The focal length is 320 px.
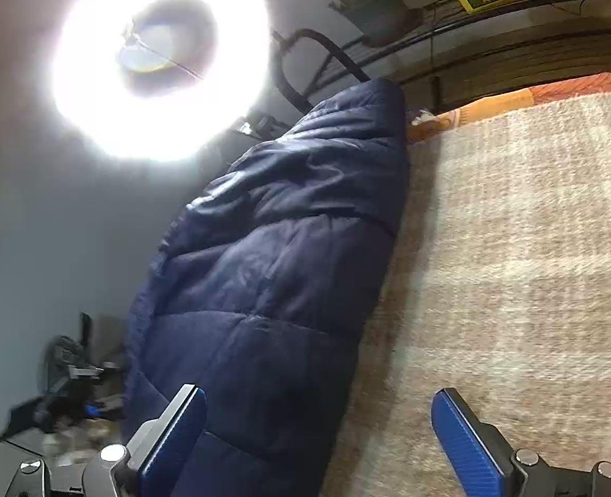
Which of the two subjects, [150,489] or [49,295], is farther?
[49,295]

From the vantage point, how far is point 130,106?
445mm

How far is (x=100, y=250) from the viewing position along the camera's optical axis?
6.869 ft

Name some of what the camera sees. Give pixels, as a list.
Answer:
- beige blanket [573, 277]
- navy puffer jacket [271, 292]

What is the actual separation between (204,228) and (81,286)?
90.72 inches

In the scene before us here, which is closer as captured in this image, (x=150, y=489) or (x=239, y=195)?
(x=150, y=489)

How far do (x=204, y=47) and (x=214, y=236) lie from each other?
341 millimetres

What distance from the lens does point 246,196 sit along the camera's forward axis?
0.885 ft

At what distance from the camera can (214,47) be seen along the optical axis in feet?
1.359

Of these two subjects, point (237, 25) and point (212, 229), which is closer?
point (212, 229)

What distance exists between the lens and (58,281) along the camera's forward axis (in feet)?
6.057

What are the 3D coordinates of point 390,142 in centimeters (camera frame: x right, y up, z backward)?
(5.4, 7.0, -19.9)

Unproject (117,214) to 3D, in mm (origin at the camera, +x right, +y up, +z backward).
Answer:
(-1439, 312, -2196)

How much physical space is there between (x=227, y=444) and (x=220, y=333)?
2.86 inches

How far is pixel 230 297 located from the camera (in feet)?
0.697

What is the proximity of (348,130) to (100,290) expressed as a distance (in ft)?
8.012

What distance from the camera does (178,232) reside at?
31.0cm

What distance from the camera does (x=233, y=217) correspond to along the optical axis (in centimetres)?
27.2
